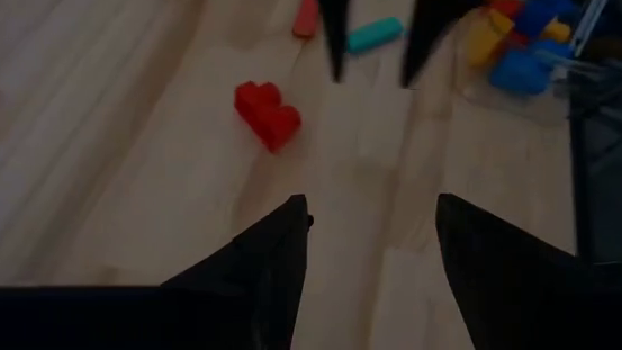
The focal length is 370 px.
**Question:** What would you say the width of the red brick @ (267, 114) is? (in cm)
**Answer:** I'd estimate 4.1 cm.

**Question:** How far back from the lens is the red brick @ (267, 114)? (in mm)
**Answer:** 334 mm, roughly.

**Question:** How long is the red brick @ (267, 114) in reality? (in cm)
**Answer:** It comes to about 6.8 cm.

